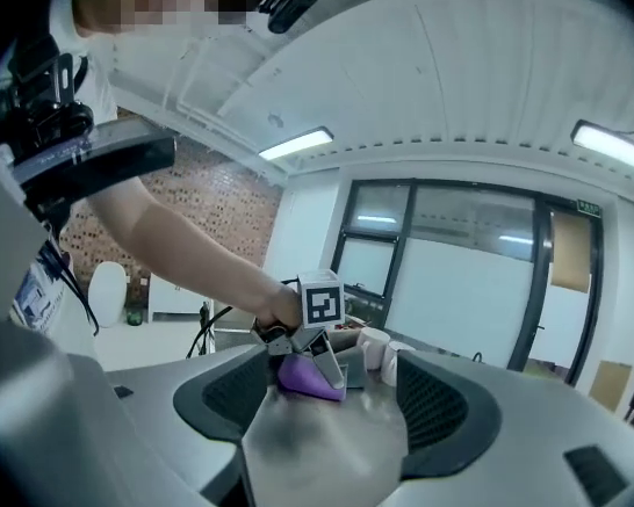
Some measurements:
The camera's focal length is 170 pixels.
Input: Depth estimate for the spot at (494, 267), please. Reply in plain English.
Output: Looks like 130 centimetres.
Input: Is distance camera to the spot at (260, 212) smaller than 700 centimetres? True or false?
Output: true
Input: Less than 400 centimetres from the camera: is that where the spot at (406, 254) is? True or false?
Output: true
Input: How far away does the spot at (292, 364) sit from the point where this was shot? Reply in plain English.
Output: 24 centimetres from the camera.
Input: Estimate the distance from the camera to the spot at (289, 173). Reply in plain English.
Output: Roughly 300 centimetres from the viewpoint.
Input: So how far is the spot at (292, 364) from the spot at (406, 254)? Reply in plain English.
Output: Estimated: 207 centimetres.
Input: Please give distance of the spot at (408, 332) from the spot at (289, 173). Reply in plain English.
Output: About 308 centimetres apart.
